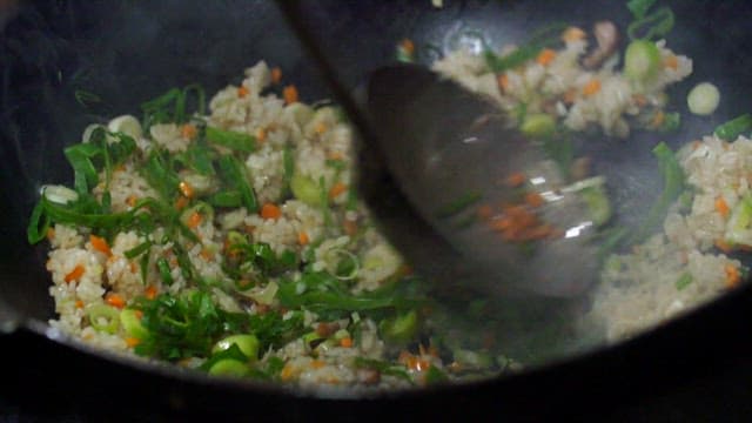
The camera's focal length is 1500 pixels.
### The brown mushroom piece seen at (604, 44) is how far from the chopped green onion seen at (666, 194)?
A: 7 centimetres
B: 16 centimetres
A: 7 centimetres

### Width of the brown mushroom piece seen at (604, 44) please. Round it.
1 centimetre

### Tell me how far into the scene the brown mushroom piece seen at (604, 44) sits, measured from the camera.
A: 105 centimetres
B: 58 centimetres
B: 58 centimetres

